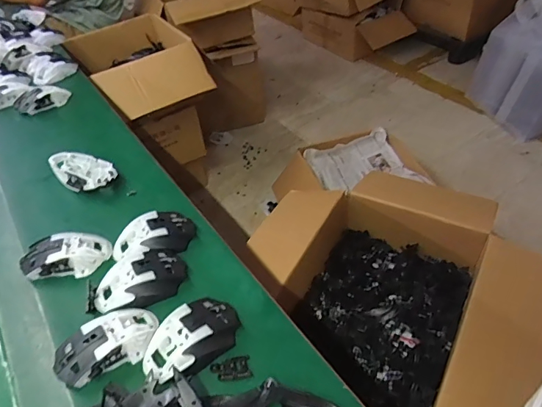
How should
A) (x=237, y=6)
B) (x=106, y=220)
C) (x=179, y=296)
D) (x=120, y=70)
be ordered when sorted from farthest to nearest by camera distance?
(x=237, y=6)
(x=120, y=70)
(x=106, y=220)
(x=179, y=296)

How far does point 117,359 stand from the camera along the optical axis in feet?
1.588

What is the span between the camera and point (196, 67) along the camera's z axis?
1.304 meters

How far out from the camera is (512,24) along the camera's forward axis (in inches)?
58.02

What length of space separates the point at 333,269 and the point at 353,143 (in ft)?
2.165

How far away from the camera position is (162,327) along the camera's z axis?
0.492 m

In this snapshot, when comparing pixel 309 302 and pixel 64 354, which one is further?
pixel 309 302

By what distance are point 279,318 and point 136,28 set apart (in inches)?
54.16

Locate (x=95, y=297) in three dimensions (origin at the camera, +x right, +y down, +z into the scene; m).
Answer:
(-0.226, 0.120, 0.545)

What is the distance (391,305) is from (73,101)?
866mm

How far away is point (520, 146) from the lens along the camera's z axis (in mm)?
1611

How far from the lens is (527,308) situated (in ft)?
2.500

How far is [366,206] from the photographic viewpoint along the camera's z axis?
3.526ft

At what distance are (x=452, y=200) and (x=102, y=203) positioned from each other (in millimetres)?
830

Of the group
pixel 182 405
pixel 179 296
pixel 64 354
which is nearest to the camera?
pixel 182 405

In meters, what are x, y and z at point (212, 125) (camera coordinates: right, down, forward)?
(-0.264, -0.354, 1.918)

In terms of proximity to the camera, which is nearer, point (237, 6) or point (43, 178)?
point (43, 178)

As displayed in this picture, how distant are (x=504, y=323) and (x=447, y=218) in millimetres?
291

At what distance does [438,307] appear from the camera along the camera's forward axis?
0.984 meters

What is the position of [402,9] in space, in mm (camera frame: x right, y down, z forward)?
(647, -949, 2080)

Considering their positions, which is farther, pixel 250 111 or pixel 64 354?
pixel 250 111

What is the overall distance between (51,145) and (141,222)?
0.345 metres

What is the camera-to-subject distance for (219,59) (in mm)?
1692
